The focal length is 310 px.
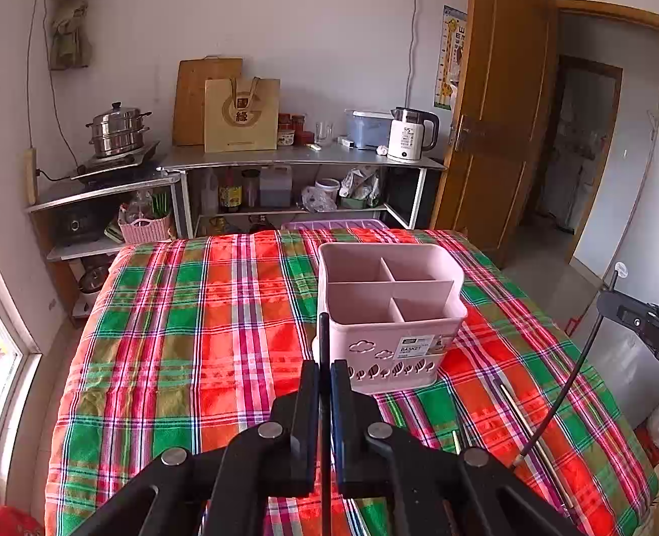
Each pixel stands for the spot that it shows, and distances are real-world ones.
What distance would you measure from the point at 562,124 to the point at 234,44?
337.8 centimetres

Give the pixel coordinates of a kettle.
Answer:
(411, 135)

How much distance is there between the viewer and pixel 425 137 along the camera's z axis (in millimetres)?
1237

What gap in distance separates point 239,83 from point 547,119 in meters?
1.729

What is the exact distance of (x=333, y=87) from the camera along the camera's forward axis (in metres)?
1.406

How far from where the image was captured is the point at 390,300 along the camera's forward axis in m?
0.316

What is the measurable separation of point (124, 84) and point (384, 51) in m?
1.337

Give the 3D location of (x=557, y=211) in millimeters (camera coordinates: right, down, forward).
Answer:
(2845, -754, 3057)

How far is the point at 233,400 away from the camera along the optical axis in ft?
0.983

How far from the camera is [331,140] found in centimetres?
145.7

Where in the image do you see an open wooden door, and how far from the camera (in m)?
[497,102], 1.205 m

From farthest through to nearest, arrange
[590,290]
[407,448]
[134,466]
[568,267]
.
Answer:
1. [568,267]
2. [590,290]
3. [134,466]
4. [407,448]

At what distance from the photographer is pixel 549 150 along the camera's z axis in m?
2.577

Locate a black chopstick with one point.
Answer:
(325, 466)

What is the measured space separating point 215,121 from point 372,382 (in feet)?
3.877

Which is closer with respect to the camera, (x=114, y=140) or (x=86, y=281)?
(x=114, y=140)

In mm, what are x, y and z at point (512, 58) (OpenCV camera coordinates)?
(909, -1068, 1086)

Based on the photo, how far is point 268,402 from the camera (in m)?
0.306

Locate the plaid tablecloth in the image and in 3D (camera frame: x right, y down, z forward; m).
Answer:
(210, 319), at (-0.167, 0.070, 0.406)

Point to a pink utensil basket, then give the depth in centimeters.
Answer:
(387, 309), 32.1 centimeters

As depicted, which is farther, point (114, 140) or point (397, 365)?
point (114, 140)

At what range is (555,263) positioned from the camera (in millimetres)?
2330
